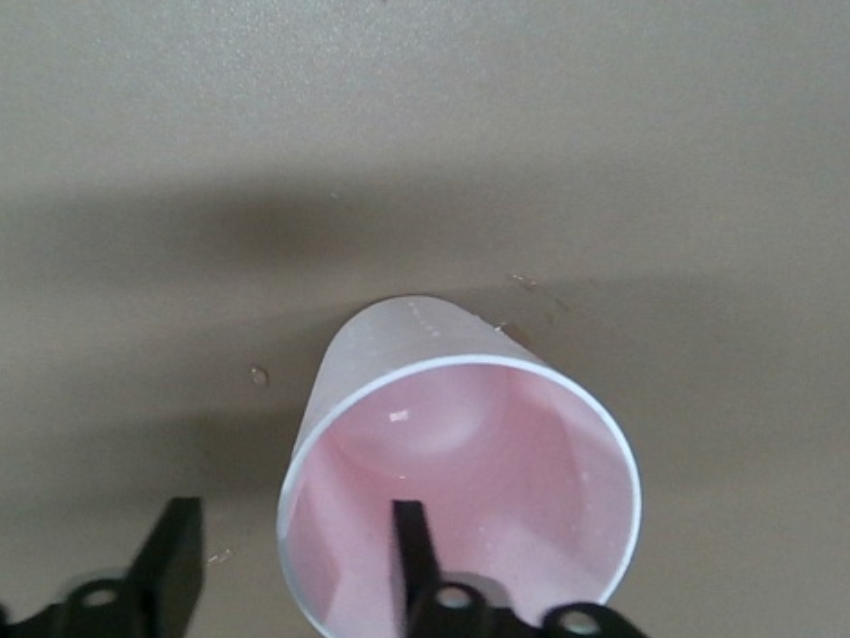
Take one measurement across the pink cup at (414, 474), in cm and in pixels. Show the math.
Physical size ≈ 7.2 cm
Opposite edges: (278, 516), (610, 415)
Apparent size = √((610 - 278)² + (516 - 415)²) = 347 px
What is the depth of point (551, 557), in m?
0.164
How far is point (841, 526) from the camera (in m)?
0.246
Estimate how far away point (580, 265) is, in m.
0.218
